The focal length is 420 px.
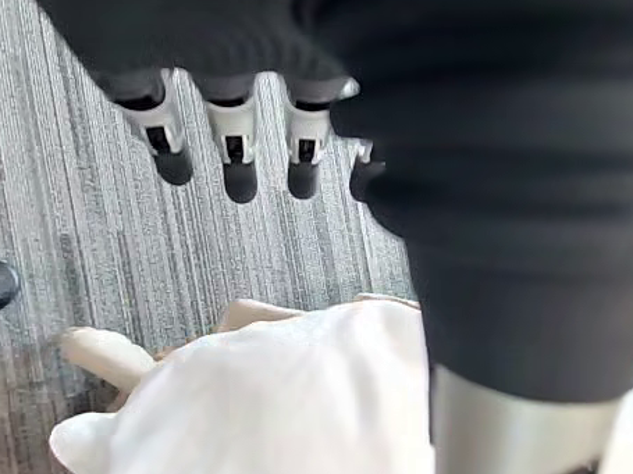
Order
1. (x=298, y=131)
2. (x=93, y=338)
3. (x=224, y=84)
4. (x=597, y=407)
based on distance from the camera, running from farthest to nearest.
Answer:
(x=93, y=338) → (x=298, y=131) → (x=224, y=84) → (x=597, y=407)

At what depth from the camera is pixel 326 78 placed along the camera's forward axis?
0.356 ft

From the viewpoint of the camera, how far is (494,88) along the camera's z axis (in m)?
0.049

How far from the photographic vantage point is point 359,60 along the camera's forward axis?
0.060 m

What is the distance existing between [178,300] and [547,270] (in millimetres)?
626

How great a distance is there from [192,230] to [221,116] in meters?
0.528

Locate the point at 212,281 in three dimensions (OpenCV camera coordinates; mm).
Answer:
(-168, 73, 658)

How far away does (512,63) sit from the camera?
0.048 meters

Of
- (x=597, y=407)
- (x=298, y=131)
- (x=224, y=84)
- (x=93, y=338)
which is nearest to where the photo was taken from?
(x=597, y=407)

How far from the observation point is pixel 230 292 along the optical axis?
2.215 ft

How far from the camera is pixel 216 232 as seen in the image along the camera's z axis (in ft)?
2.207

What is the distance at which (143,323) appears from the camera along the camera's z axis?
59.2 centimetres

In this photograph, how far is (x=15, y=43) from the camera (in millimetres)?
552

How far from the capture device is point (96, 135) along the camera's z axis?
591 millimetres

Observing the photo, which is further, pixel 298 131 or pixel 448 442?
pixel 298 131

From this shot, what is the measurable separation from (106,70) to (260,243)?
622 millimetres

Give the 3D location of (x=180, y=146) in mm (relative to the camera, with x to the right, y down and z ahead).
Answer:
(-54, -35, 163)

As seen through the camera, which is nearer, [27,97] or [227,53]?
[227,53]

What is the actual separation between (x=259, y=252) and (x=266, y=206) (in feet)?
0.270

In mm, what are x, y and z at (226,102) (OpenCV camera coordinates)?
(-30, -45, 140)

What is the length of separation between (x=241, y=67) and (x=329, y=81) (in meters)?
0.026

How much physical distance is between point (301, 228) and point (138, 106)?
630 millimetres

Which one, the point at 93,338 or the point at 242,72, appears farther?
the point at 93,338
